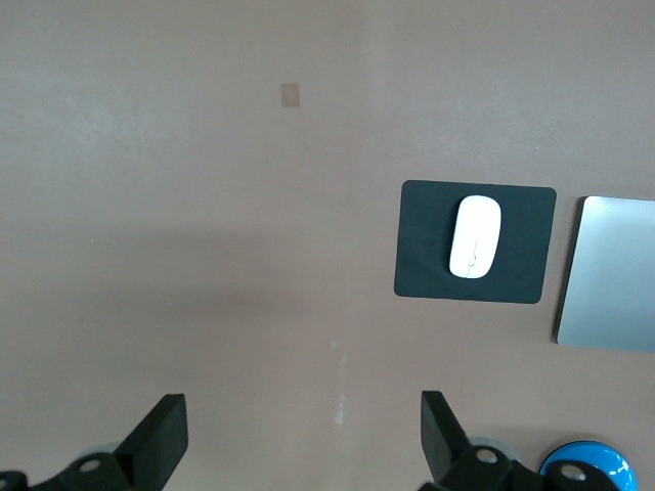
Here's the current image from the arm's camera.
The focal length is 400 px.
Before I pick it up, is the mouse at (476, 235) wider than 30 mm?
yes
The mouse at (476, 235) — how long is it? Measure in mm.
roughly 110 mm
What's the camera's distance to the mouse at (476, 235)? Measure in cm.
roughly 52.0 cm
